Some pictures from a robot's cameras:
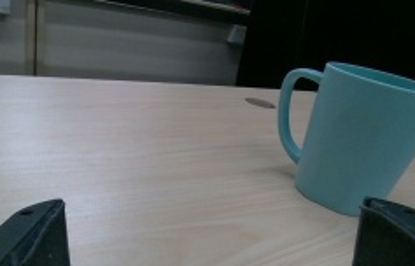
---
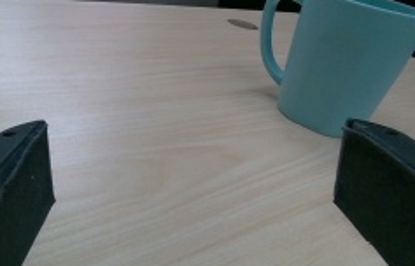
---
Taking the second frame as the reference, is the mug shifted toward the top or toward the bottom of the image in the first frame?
Toward the bottom.
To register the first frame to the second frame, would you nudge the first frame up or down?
Up.
